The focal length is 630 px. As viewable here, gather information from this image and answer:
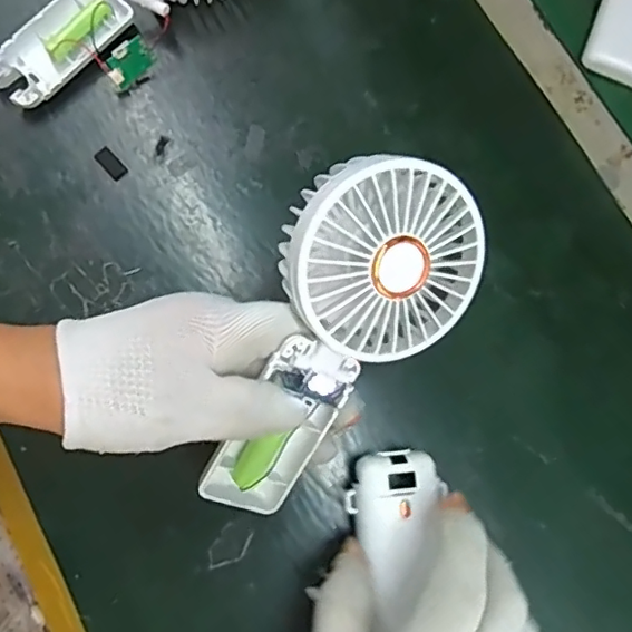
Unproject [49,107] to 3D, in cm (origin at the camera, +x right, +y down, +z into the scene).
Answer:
(-17.4, -13.6, 39.1)

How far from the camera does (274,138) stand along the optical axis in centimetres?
39.3

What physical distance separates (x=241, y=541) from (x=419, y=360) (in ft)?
0.470

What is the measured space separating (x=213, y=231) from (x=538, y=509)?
0.246m

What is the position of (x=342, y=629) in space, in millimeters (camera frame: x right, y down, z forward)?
(11, 140, 291)

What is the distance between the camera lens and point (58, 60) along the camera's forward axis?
15.20 inches

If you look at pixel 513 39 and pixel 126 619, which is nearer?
pixel 126 619

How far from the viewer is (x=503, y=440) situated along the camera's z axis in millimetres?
368

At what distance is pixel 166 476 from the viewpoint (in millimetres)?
357

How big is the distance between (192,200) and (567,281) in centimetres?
23.3

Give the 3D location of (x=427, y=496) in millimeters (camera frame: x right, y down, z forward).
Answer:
(55, 90, 326)

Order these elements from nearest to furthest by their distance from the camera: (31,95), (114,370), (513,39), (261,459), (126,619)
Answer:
(114,370)
(261,459)
(126,619)
(31,95)
(513,39)

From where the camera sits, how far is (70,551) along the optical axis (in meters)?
0.343

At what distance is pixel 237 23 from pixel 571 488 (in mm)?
355

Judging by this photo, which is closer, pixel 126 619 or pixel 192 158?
pixel 126 619

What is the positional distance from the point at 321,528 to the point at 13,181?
0.277 m

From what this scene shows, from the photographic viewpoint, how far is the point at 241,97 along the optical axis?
0.397 meters

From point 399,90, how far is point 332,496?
0.838 ft

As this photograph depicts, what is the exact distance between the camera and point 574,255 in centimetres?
39.1

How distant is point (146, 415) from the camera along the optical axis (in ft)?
0.825

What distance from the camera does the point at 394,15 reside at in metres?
0.415

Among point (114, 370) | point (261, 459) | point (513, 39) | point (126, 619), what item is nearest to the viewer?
point (114, 370)
